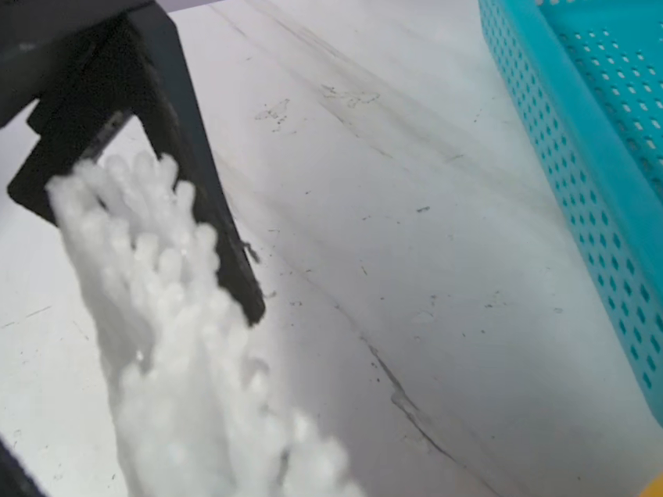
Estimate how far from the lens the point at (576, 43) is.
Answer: 38.5 cm
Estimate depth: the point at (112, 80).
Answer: 11.6 cm
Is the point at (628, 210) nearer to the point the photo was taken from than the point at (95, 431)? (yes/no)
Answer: Yes
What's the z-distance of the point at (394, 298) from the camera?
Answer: 27.7 cm
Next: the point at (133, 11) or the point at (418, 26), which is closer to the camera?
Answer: The point at (133, 11)
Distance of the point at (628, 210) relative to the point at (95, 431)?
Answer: 22.7 cm
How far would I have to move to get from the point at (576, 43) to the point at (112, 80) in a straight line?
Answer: 36.0 cm
